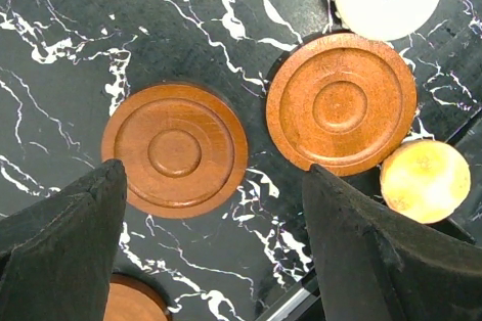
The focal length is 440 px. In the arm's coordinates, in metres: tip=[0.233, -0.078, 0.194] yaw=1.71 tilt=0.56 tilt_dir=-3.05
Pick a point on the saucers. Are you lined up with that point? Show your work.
Saucers: at (175, 148)
Going straight down, the gripper lands at: (208, 60)
Gap right in the image ≈ -0.026 m
Gap up in the image ≈ -0.067 m
Image right, in the arm's axes = (cos(yaw), sin(yaw)) = (cos(1.71), sin(1.71)) = (-0.139, 0.990)
Image up, in the arm's axes = (-sin(yaw), cos(yaw)) = (-0.990, -0.139)
Move = gap right × image right + gap up × image up = -0.026 × (-0.139, 0.990) + (-0.067) × (-0.990, -0.139) = (0.070, -0.016) m
New position = tip + move = (0.233, -0.078) + (0.070, -0.016) = (0.303, -0.094) m
Length of the move = √(0.070² + (-0.016)²) = 0.072 m
Lined up (within 0.02 m)? 0.072 ≥ 0.02, so no
